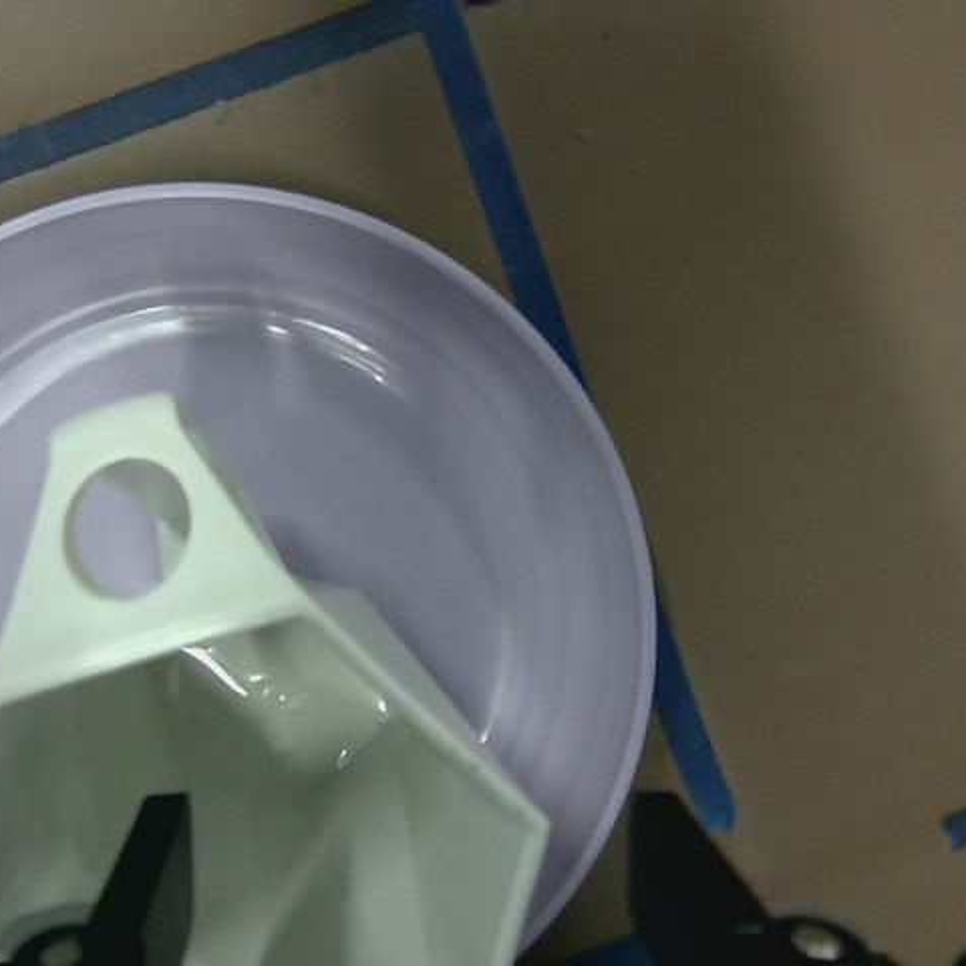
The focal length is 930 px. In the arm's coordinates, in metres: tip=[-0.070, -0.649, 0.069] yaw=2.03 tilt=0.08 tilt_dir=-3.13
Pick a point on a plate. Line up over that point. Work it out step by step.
Plate: at (423, 457)
Spot straight below the gripper: (392, 724)
Gap right in the image: about 0.010 m
Gap up in the image: about 0.062 m
Image right, in the arm's axes = (cos(yaw), sin(yaw)) = (cos(2.03), sin(2.03)) = (-0.443, 0.896)
Image up, in the arm's axes = (-sin(yaw), cos(yaw)) = (-0.896, -0.443)
Move = gap right * image right + gap up * image up = 0.010 * (-0.443, 0.896) + 0.062 * (-0.896, -0.443) = (-0.060, -0.019) m
Target = tip + move = (-0.070, -0.649) + (-0.060, -0.019) = (-0.130, -0.668) m
Distance to move = sqrt((-0.060)^2 + (-0.019)^2) = 0.063 m
Lined up before the move (within 0.02 m)? 0.063 >= 0.02, so no
